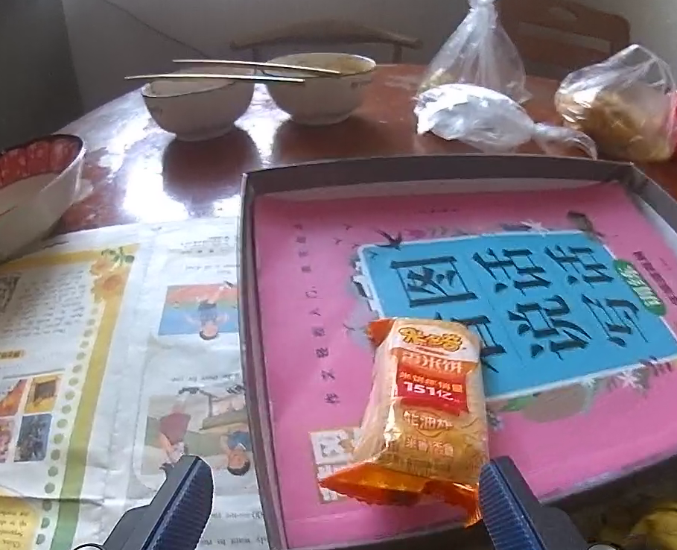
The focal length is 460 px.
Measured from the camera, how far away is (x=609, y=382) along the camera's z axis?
0.189 m

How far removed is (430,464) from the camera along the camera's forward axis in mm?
130

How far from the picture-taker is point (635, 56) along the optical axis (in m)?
0.407

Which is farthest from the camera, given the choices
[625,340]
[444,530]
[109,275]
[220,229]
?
[220,229]

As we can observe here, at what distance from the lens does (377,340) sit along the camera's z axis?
7.45 inches

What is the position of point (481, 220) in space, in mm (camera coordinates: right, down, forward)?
(92, -37, 289)

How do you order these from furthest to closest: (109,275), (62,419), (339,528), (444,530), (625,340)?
(109,275) > (625,340) > (62,419) > (339,528) > (444,530)

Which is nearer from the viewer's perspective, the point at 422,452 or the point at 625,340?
the point at 422,452

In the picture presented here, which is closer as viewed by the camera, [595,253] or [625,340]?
[625,340]

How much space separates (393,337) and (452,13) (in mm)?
1308

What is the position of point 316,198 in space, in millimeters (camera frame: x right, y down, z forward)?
(-14, -50, 296)

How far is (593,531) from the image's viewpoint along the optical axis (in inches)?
4.90

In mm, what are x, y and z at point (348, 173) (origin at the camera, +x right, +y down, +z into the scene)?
(6, -66, 293)

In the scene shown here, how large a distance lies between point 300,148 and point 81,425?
0.987ft

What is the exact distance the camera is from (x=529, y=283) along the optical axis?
24.2 cm

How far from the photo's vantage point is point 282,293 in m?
0.232

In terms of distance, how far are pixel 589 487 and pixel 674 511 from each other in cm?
4.7

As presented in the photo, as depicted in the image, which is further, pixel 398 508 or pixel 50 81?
pixel 50 81

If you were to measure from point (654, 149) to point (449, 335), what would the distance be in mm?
421

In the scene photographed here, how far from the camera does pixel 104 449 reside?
17.4 cm

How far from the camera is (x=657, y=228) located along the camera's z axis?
287 mm

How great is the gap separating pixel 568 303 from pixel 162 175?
1.076 feet

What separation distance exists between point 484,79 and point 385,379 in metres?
0.431
